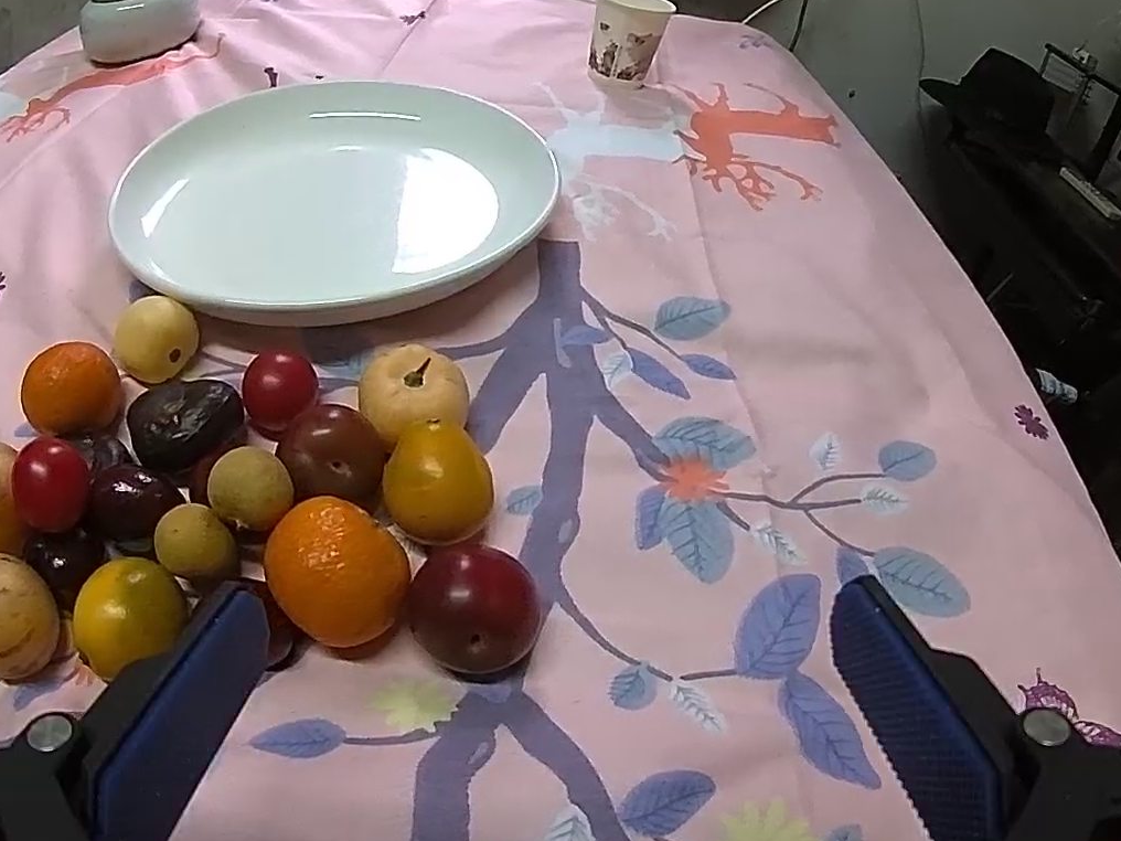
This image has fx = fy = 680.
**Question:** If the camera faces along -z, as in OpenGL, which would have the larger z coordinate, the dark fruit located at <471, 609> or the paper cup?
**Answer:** the dark fruit

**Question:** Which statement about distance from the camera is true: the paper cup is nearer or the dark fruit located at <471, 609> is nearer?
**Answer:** the dark fruit is nearer

